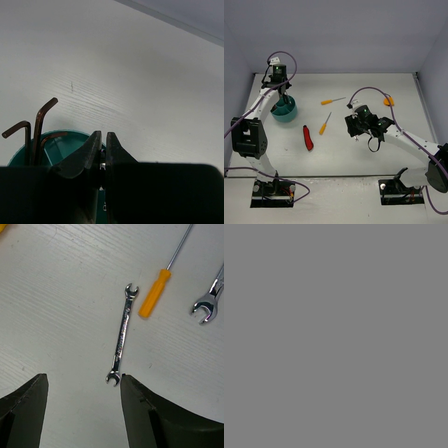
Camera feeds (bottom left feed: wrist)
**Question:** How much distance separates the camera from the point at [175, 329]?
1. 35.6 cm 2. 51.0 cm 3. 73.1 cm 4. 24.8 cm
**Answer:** 4

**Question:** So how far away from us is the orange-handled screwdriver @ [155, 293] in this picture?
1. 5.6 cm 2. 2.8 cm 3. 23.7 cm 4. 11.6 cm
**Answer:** 3

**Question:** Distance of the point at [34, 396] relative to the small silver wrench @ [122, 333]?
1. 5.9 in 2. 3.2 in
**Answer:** 1

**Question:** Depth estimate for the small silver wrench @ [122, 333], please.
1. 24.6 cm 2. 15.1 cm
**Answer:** 1

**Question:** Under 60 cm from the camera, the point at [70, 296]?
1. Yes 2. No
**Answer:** 1

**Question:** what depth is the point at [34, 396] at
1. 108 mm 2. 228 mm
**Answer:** 1

